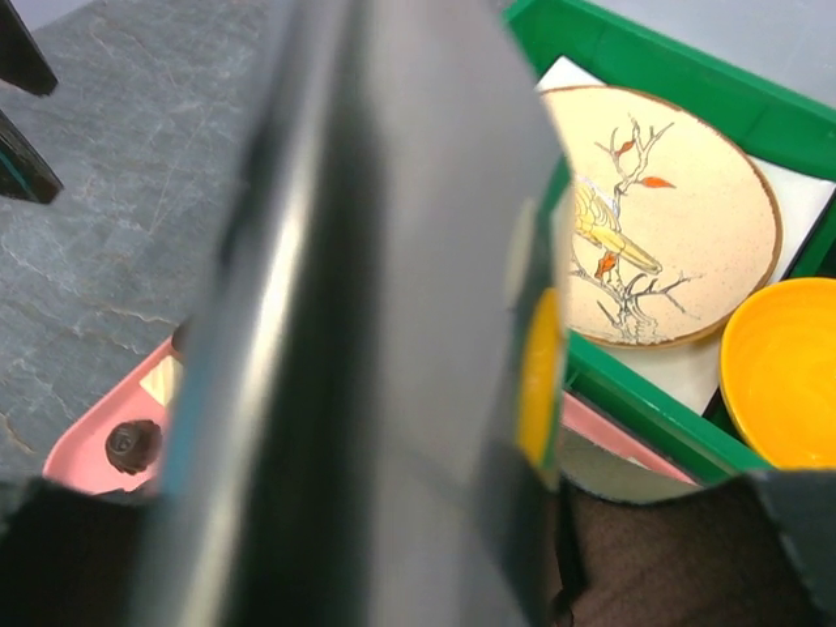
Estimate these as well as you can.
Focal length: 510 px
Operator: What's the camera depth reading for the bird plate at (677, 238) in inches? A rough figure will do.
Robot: 13
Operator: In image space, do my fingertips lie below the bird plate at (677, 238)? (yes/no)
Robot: yes
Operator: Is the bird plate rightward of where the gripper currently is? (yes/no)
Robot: yes
